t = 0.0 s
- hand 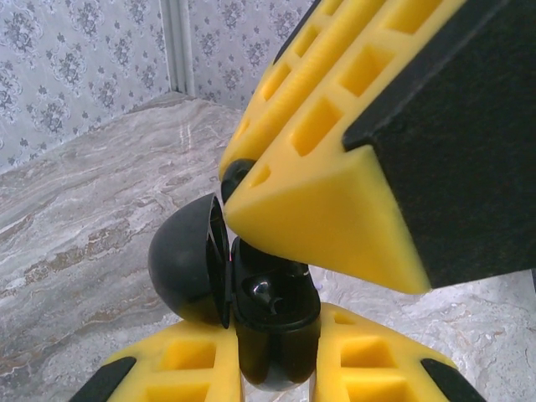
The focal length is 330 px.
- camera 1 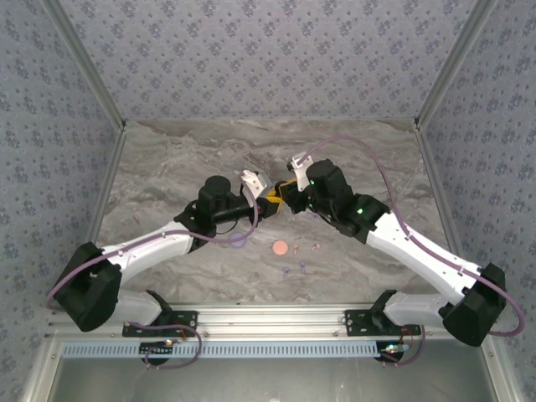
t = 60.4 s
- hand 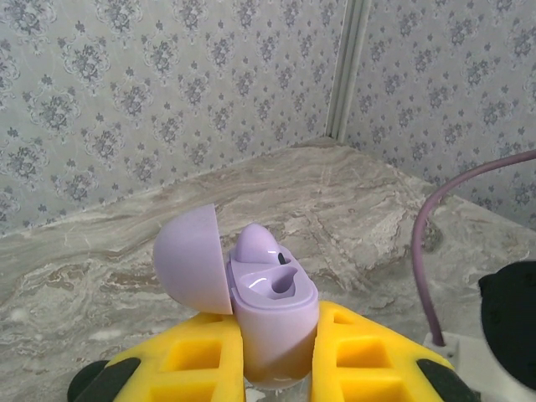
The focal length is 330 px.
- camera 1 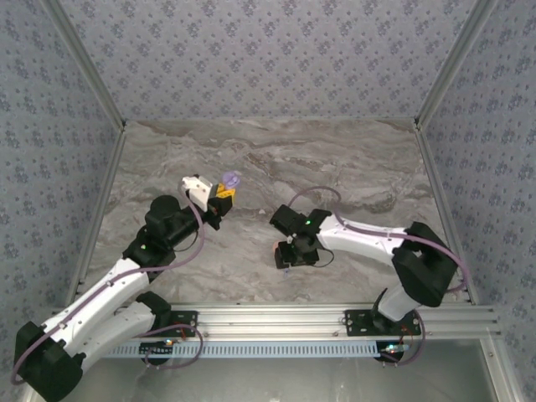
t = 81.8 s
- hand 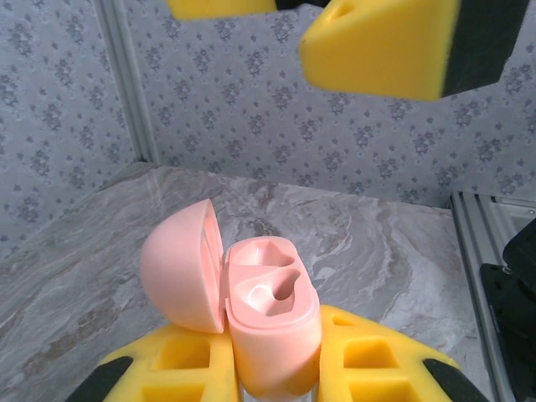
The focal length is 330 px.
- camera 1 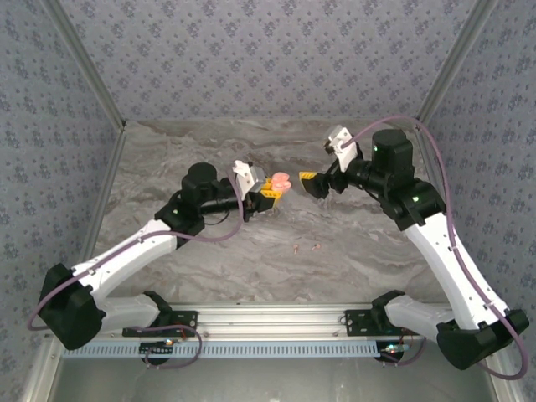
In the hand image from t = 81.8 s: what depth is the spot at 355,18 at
approximately 3.1 inches
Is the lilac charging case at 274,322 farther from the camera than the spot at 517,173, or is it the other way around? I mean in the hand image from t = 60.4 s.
the spot at 517,173
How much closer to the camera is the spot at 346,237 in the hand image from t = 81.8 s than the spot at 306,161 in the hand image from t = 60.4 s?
8.1 inches
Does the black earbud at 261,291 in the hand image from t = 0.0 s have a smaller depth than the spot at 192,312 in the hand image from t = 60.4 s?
yes
